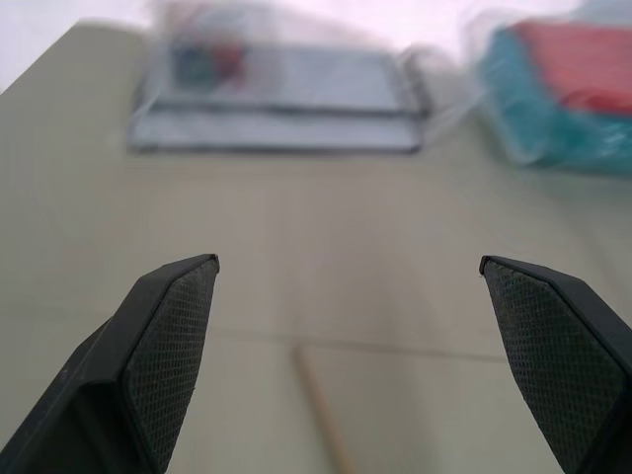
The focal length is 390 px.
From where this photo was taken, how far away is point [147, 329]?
2.5 inches.
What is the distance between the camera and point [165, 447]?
2.7 inches.
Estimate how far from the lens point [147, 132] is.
14.5 inches.
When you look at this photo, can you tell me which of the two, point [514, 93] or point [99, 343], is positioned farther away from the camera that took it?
Point [514, 93].
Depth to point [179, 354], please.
3.0 inches.
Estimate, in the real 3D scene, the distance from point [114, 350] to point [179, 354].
0.7 inches.
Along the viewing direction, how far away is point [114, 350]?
2.3 inches.
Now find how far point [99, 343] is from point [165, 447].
0.9 inches.
